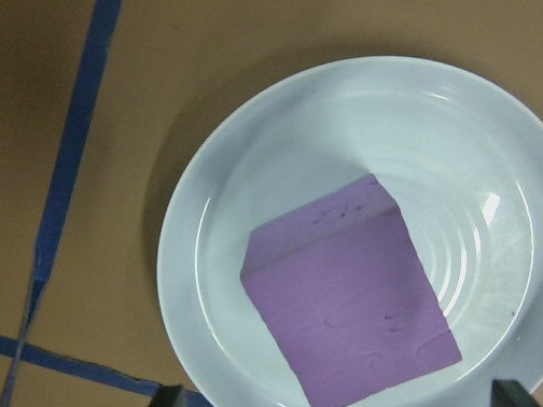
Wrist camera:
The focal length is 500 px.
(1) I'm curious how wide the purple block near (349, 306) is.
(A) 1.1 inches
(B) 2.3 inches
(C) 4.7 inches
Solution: (B)
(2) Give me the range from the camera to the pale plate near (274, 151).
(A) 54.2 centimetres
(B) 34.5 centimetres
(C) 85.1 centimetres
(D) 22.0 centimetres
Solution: (D)
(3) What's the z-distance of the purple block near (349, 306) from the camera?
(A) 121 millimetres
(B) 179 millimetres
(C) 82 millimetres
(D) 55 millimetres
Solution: (B)
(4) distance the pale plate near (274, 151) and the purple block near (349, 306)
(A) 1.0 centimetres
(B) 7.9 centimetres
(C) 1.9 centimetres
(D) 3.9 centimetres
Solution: (B)
